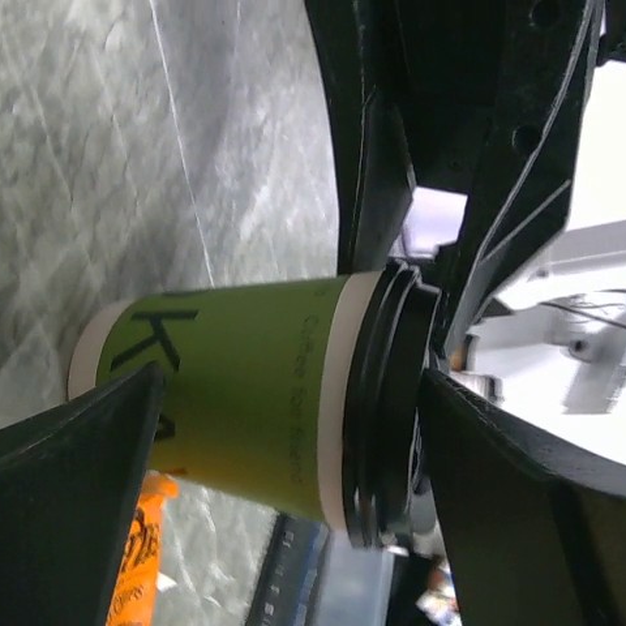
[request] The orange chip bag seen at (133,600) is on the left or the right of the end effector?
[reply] Left
